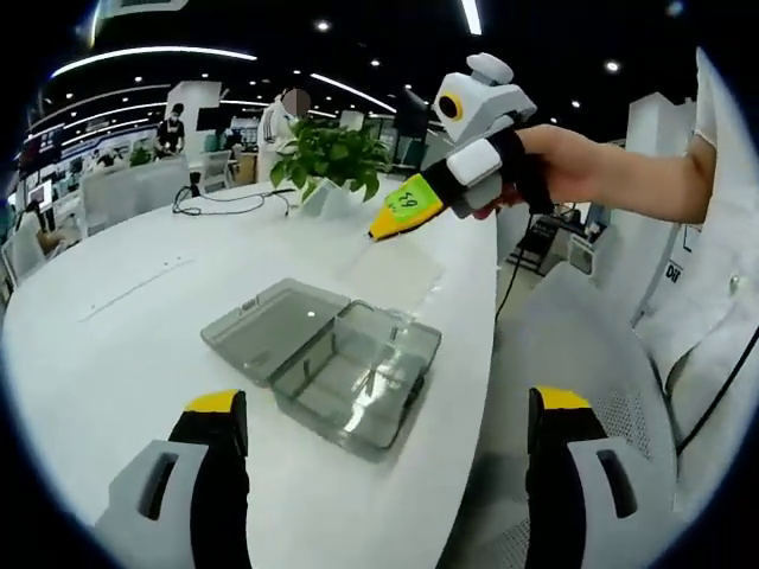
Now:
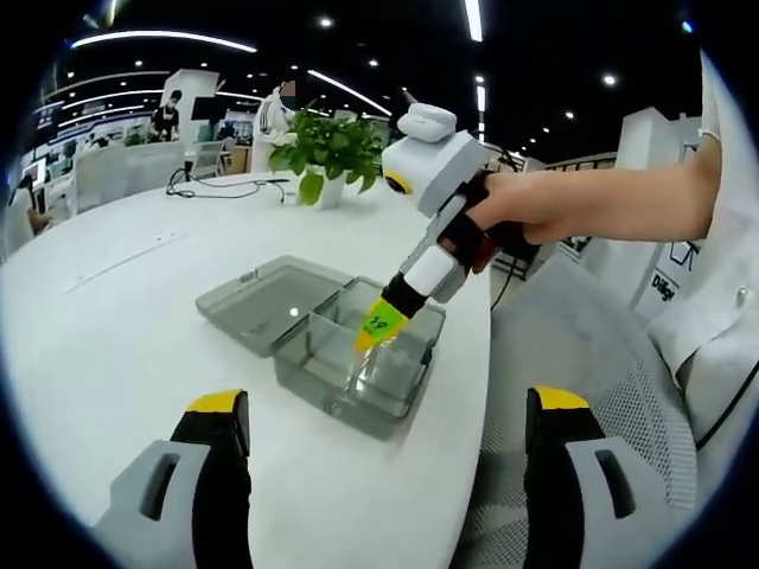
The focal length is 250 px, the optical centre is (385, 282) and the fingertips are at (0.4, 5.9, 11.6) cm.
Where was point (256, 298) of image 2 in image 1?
[258, 325]
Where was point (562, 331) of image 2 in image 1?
[565, 341]
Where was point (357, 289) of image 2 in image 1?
[354, 314]
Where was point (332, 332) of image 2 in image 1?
[329, 358]
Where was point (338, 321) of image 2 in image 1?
[335, 348]
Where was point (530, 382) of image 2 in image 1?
[532, 384]
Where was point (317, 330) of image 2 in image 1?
[314, 357]
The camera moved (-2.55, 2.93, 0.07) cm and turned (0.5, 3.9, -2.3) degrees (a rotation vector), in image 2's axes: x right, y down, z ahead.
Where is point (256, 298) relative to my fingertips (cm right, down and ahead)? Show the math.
Same point in image 1: (258, 325)
Lens distortion: too large to triangulate
Depth by eye: about 25.0 cm
Right of the camera: about -14.2 cm
Down from the camera: about 1.7 cm
From the fingertips = (right, down, depth) - fingertips = (-14.2, 1.7, 25.0) - (0.4, 5.9, 11.6) = (-14.6, -4.2, 13.4) cm
Between the fingers? no
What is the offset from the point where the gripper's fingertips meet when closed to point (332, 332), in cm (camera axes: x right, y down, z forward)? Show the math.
Same point in image 1: (329, 358)
Lens distortion: too large to triangulate
Depth by eye: about 21.1 cm
Right of the camera = (x - centre x) * depth / focal length = (332 - 385) * 21.1 / 250 = -4.5 cm
Down from the camera = (y - centre y) * depth / focal length = (332 - 282) * 21.1 / 250 = 4.2 cm
From the fingertips = (right, down, depth) - fingertips = (-4.5, 4.2, 21.1) - (0.4, 5.9, 11.6) = (-4.9, -1.7, 9.5) cm
Between the fingers? no
